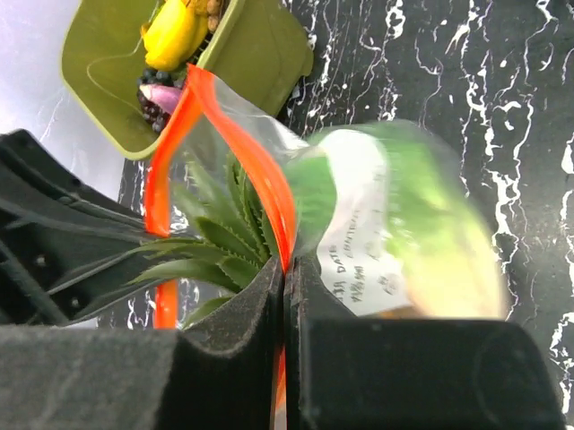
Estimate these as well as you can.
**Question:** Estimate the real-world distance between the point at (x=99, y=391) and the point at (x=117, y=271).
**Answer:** 20.5 cm

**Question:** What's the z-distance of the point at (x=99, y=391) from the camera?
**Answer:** 3.1 cm

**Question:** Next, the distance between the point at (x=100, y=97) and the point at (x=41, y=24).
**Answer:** 21.5 cm

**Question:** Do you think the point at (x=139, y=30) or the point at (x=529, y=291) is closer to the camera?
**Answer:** The point at (x=529, y=291)

